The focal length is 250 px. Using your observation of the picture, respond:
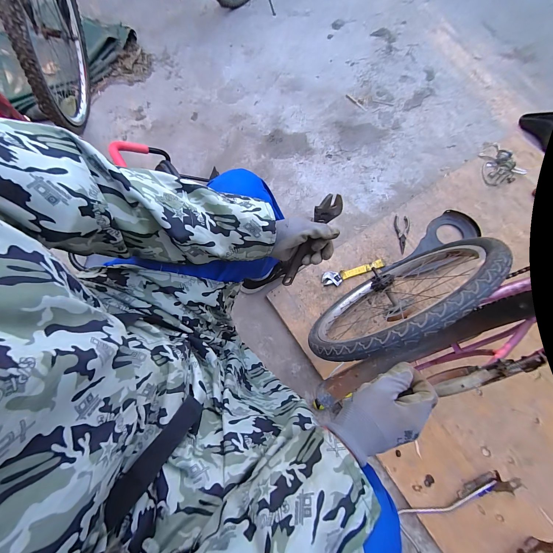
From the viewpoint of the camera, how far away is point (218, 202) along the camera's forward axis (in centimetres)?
37.3

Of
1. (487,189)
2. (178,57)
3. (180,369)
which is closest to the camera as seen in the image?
(180,369)

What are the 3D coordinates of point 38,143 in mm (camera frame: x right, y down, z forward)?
(-236, -131, 252)

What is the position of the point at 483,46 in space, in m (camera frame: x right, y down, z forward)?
(1.072, -1.190, 1.316)

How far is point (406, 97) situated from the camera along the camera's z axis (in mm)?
1195

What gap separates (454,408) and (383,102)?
1282 millimetres

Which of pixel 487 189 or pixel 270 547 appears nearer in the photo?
pixel 270 547

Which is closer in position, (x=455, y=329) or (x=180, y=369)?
(x=180, y=369)

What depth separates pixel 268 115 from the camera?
116.1 cm

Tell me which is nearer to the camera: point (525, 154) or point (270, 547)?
point (270, 547)

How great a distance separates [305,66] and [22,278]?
5.005 feet

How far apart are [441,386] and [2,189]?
1.867 ft

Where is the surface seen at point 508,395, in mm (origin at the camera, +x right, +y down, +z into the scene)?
(737, 379, 809)

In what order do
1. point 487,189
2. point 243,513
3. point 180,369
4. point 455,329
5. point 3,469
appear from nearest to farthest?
point 3,469 → point 243,513 → point 180,369 → point 455,329 → point 487,189

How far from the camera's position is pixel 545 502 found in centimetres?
67.2

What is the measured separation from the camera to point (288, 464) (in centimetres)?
29.3

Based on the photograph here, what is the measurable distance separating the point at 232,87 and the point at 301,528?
1.50 metres

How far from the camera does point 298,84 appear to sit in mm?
1209

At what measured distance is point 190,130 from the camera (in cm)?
113.2

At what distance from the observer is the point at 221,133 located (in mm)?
1130

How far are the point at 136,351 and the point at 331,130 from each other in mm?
1176

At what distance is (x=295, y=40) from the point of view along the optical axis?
1343mm

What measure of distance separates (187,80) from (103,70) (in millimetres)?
405
